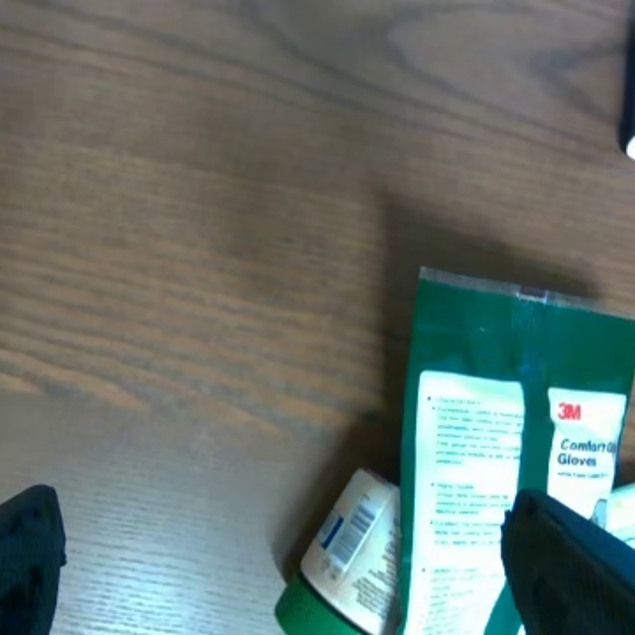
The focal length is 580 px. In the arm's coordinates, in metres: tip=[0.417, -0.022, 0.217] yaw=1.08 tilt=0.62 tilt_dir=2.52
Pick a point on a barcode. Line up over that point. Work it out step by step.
Barcode: at (351, 537)
Where the gripper would land: (238, 443)
Gap right in the image ≈ 0.051 m
Gap up in the image ≈ -0.038 m
Image right, in the arm's axes = (cos(yaw), sin(yaw)) = (cos(1.08), sin(1.08)) = (0.471, 0.882)
Image up, in the arm's axes = (-sin(yaw), cos(yaw)) = (-0.882, 0.471)
Move = gap right * image right + gap up * image up = 0.051 * (0.471, 0.882) + (-0.038) * (-0.882, 0.471) = (0.058, 0.027) m
New position = tip + move = (0.417, -0.022) + (0.058, 0.027) = (0.475, 0.005) m
Length of the move = sqrt(0.058^2 + 0.027^2) = 0.064 m
Lined up before moving (within 0.02 m)? 0.064 >= 0.02, so no
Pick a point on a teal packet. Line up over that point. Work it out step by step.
Teal packet: at (519, 378)
Where the gripper would land: (238, 443)
Gap right in the image ≈ 0.124 m
Gap up in the image ≈ 0.033 m
Image right, in the arm's axes = (cos(yaw), sin(yaw)) = (cos(1.08), sin(1.08)) = (0.471, 0.882)
Image up, in the arm's axes = (-sin(yaw), cos(yaw)) = (-0.882, 0.471)
Move = gap right * image right + gap up * image up = 0.124 * (0.471, 0.882) + 0.033 * (-0.882, 0.471) = (0.029, 0.125) m
New position = tip + move = (0.417, -0.022) + (0.029, 0.125) = (0.446, 0.103) m
Length of the move = sqrt(0.029^2 + 0.125^2) = 0.128 m
Lined up before moving (within 0.02 m)? 0.128 >= 0.02, so no
